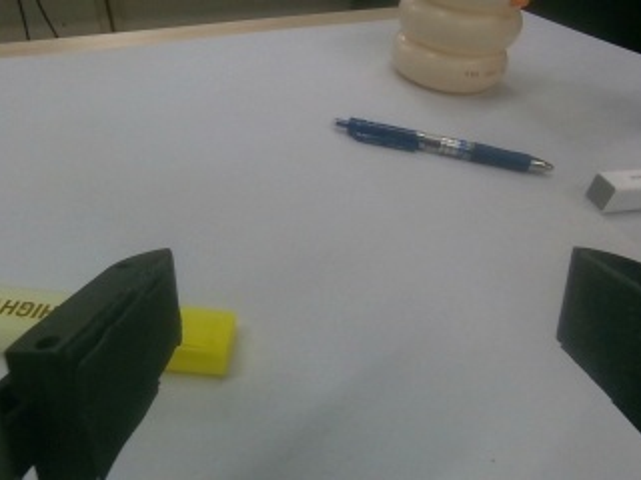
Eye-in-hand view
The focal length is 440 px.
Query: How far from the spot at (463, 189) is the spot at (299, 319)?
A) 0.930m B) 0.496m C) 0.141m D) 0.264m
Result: C)
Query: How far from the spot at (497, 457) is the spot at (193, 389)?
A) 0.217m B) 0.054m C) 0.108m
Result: C)
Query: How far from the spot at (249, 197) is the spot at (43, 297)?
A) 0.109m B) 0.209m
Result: A)
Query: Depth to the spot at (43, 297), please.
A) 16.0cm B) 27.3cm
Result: A)
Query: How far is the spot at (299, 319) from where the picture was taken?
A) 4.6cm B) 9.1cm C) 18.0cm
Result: C)
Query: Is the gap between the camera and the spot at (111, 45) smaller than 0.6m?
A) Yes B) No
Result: A)
